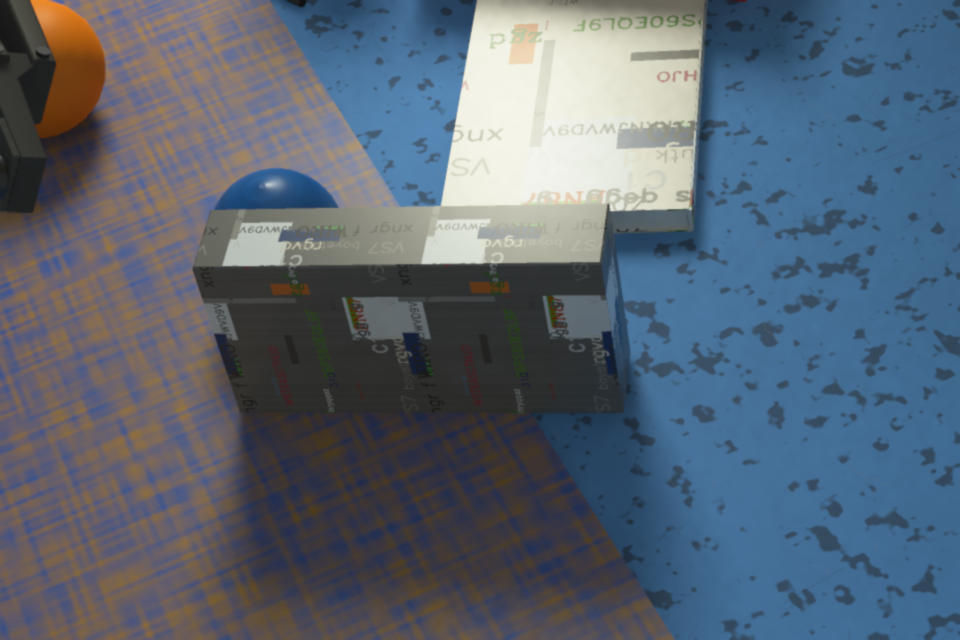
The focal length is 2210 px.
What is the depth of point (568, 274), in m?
0.949
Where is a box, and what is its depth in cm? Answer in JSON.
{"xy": [418, 308], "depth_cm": 97.7}
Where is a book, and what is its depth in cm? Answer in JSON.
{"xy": [583, 109], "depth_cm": 114.3}
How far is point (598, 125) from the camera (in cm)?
113.2
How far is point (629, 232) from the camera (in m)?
1.095
